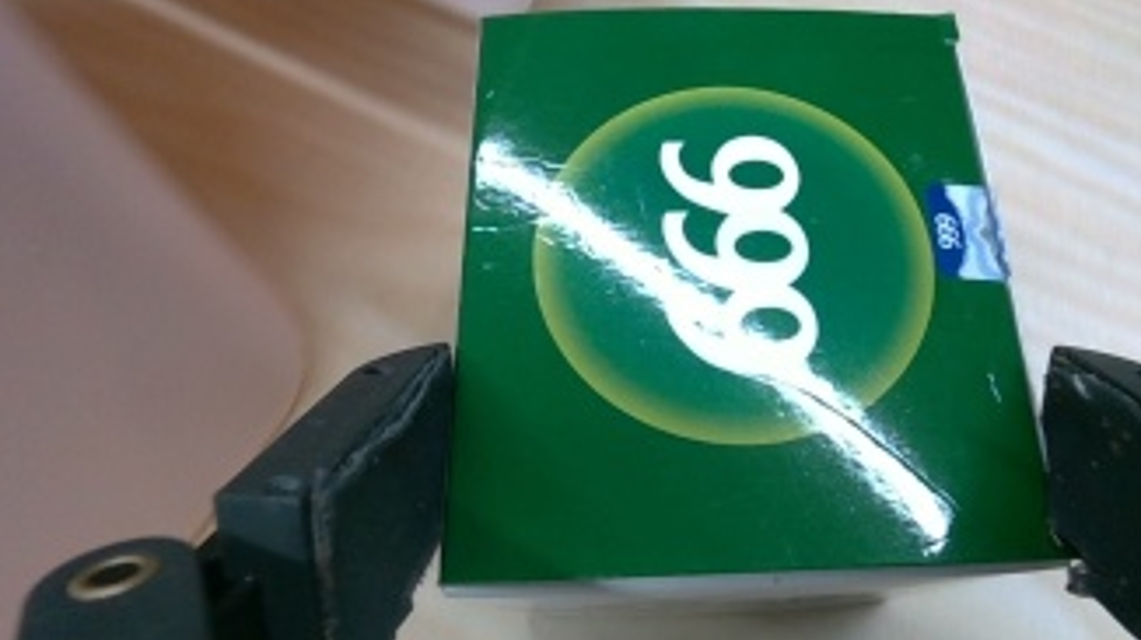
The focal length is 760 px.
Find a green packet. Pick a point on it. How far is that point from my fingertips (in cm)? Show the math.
Where the fingertips would meet: at (738, 383), depth ≈ 11.2 cm
Green packet: at (743, 431), depth ≈ 9.2 cm
Ahead = object depth − fingertip depth = 9.2 − 11.2 = -2.0 cm
Right of the fingertips ≈ -0.1 cm
Down from the fingertips ≈ 0.5 cm
Distance = √(ahead² + right² + down²) = √((-2.0)² + (-0.1)² + 0.5²) = 2.1 cm
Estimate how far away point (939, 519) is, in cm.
8.9
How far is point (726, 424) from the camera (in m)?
0.09
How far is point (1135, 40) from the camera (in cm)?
22.4
